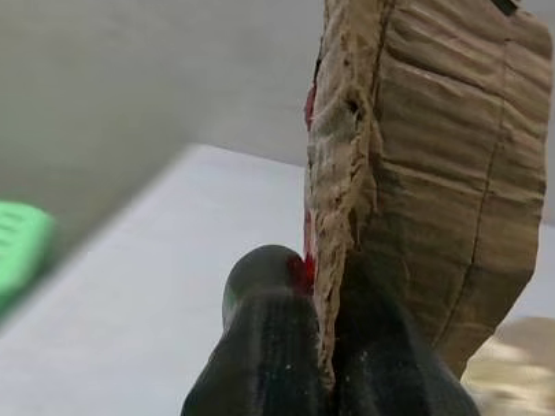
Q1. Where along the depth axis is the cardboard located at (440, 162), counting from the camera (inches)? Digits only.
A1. 4.9

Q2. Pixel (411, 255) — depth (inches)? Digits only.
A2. 4.7

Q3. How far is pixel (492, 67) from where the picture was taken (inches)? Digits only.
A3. 5.2

